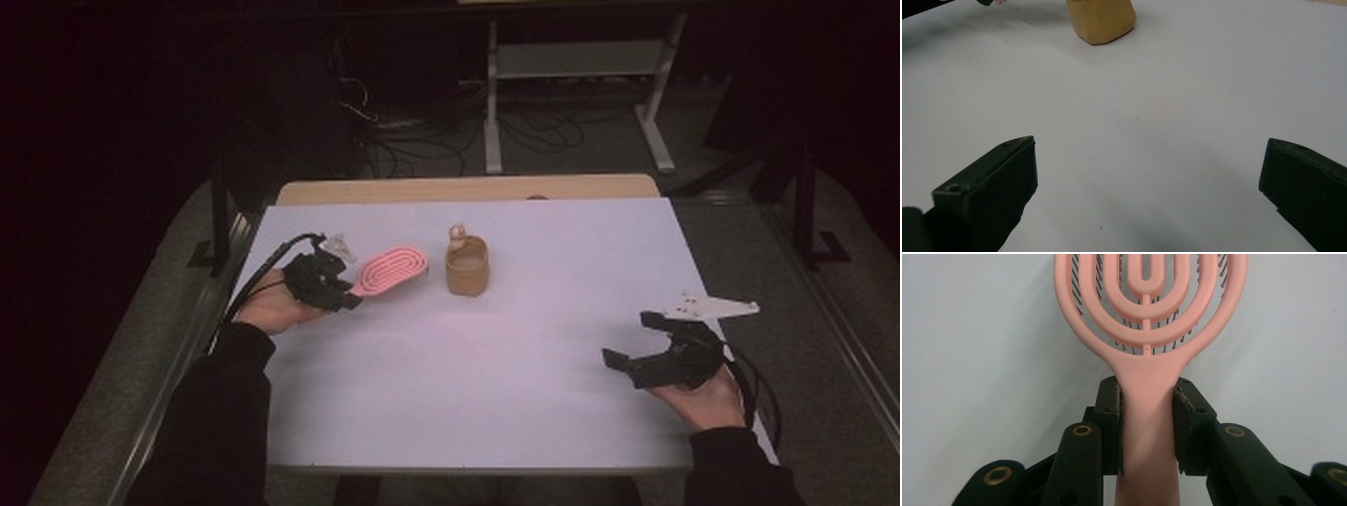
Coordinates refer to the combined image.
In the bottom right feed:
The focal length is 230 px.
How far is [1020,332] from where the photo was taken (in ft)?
0.538

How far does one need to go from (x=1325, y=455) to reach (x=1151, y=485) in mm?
121

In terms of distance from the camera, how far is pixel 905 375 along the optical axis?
0.544 feet

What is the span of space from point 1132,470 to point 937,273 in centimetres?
21.2

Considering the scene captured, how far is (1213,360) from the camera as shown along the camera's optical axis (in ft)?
0.490

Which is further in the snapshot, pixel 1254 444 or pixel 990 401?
pixel 990 401

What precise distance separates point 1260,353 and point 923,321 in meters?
0.244

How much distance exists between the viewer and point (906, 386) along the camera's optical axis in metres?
0.164

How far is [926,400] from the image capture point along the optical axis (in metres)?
0.161

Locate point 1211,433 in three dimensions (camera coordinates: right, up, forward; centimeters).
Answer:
(2.8, -1.8, 7.4)

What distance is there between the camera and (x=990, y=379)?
0.160 meters

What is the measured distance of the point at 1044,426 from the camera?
151 millimetres

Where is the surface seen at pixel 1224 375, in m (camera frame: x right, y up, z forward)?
(0.065, 0.003, 0.147)

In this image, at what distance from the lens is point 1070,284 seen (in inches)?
3.81

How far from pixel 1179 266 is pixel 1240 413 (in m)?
0.098

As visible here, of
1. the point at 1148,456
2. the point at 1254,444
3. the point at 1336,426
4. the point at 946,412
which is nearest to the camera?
the point at 1254,444

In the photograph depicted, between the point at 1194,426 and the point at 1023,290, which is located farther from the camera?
the point at 1023,290
